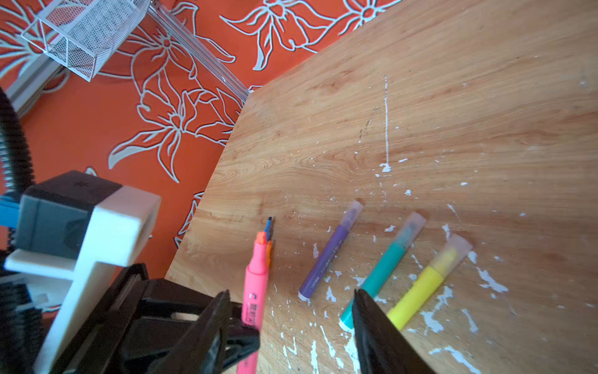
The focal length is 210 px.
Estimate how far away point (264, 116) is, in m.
0.61
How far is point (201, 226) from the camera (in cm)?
56.4
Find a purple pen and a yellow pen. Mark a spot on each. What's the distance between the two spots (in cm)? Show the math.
Purple pen: pixel (322, 262), depth ≈ 26.0 cm
Yellow pen: pixel (457, 247), depth ≈ 18.1 cm
Gap in the image plane ≈ 11.3 cm
Depth gap = 26.0 - 18.1 = 7.9 cm
Total distance = √(gap in the image plane² + depth gap²) = √(11.3² + 7.9²) = 13.8 cm
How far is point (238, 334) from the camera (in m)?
0.14
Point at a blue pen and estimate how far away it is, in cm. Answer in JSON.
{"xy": [412, 227], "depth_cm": 21.2}
